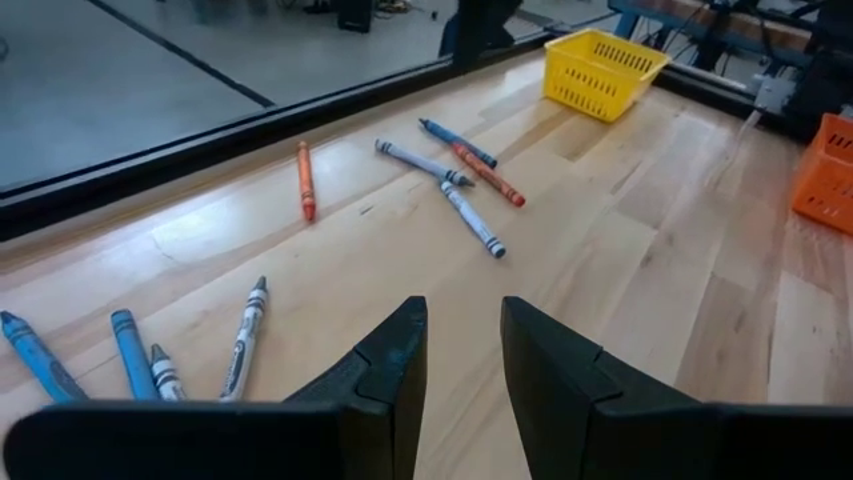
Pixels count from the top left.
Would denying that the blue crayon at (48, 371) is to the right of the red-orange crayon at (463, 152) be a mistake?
No.
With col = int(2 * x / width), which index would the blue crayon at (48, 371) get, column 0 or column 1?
Column 0.
